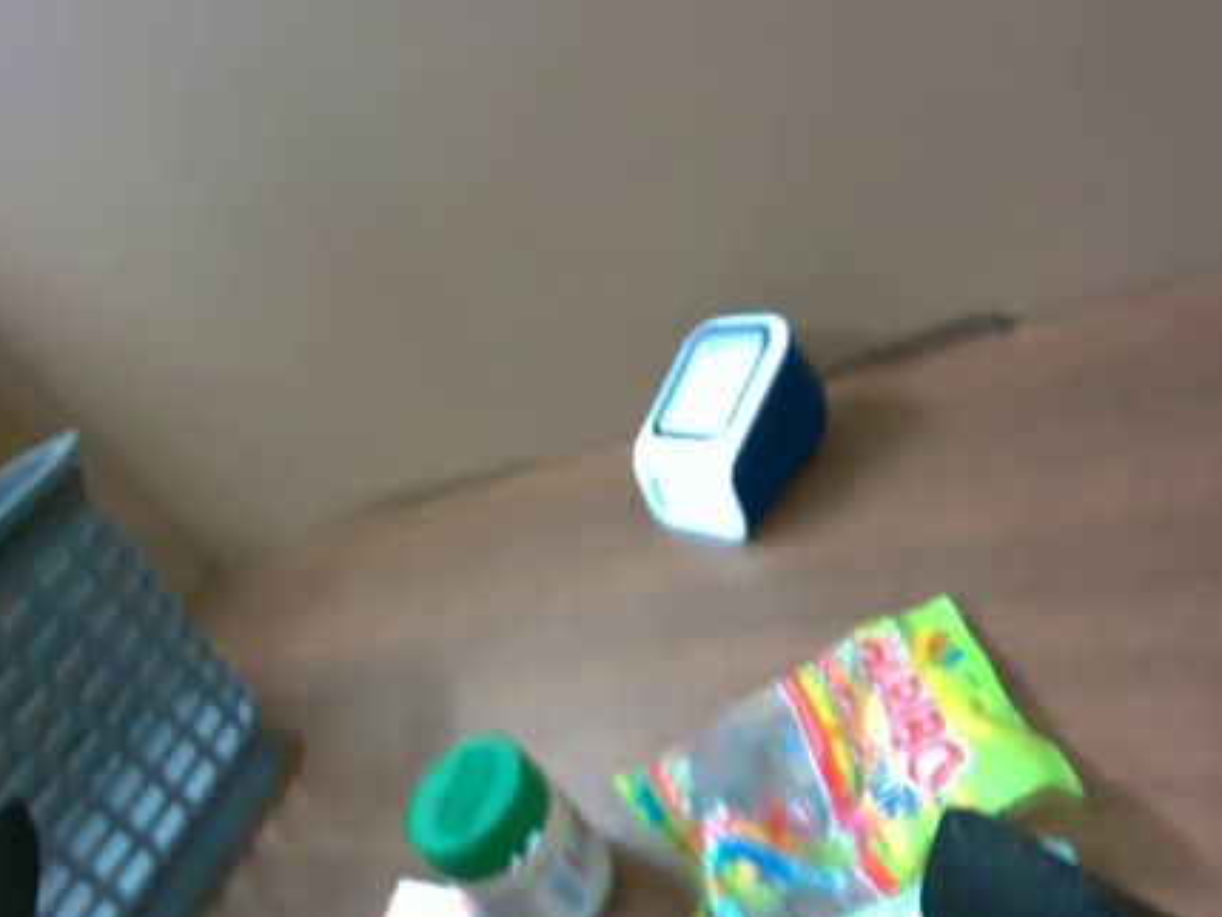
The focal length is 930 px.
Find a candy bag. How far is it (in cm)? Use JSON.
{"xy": [796, 801], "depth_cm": 37.1}
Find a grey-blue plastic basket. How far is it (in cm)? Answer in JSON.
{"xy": [7, 670], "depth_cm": 55.1}
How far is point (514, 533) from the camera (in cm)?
76.4
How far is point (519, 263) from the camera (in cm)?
68.5
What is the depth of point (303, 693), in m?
0.772
